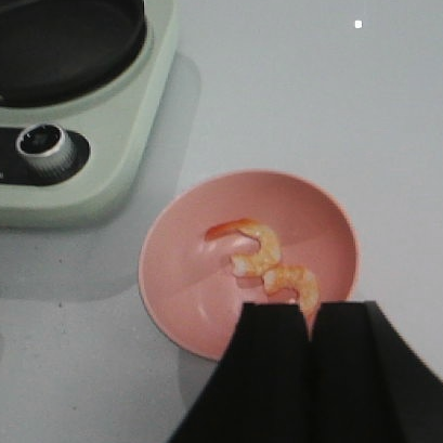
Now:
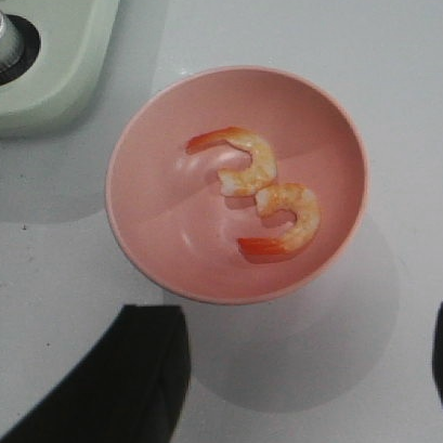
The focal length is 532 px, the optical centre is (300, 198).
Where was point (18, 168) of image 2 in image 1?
[59, 254]
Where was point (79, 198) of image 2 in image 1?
[109, 280]
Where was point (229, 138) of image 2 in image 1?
[241, 227]
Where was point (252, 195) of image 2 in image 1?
[260, 276]
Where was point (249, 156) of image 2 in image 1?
[258, 243]
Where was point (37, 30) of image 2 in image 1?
[88, 143]
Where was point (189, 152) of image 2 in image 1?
[206, 239]
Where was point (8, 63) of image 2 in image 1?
[62, 167]
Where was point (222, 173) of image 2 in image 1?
[234, 257]
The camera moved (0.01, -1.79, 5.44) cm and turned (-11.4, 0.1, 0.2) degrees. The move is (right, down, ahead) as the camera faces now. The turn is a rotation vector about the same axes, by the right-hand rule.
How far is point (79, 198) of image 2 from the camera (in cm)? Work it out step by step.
In image 1: (109, 280)
Lens distortion: small
Corrected for the turn = (109, 280) rotated by (11.4, -0.1, -0.2) degrees = (110, 174)
Shift in x = 110 - 79 = 31 px
Pixels from centre = 110 - 300 = -190 px
Depth = (focal length * move right - pixels from centre * move ahead) / shift = (532 * 0.01 - (-190) * 5.44) / 31 = (5.32 - (-1033.6)) / 31 = 1038.92 / 31 = 33.5 cm
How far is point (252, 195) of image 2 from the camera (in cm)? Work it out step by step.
In image 1: (260, 276)
Lens distortion: small
Corrected for the turn = (260, 276) rotated by (11.4, -0.1, -0.2) degrees = (260, 170)
Shift in y = 170 - 195 = -25 px
Pixels from centre = 170 - 198 = -28 px
Depth = (focal length * move down - pixels from centre * move ahead) / shift = (532 * (-1.79) - (-28) * 5.44) / (-25) = (-952.28 - (-152.32)) / (-25) = -799.96 / (-25) = 32.0 cm
